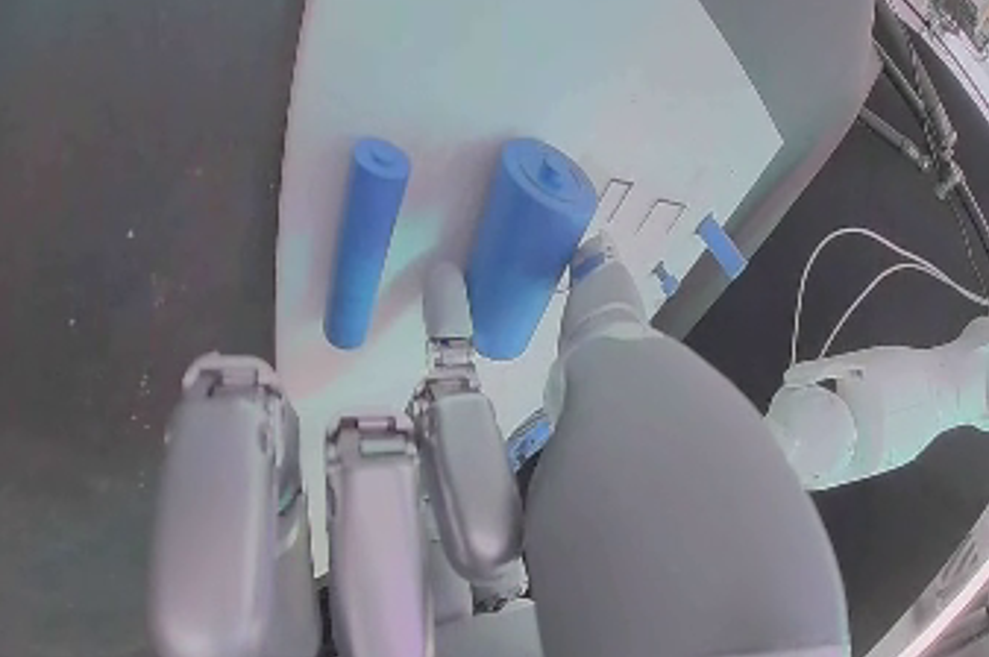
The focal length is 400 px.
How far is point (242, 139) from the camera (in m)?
0.068
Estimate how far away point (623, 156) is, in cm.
16.4
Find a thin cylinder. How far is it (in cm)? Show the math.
Pixel: (365, 239)
Endpoints: (346, 350), (384, 143)
Size in pixels = √((384 - 346)² + (350 - 143)²) = 210 px
Real size ≈ 5.1 cm
Depth = focal length · real size / size in pixels = 400 · 5.1 / 210 = 9.7 cm
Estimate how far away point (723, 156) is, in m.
0.237
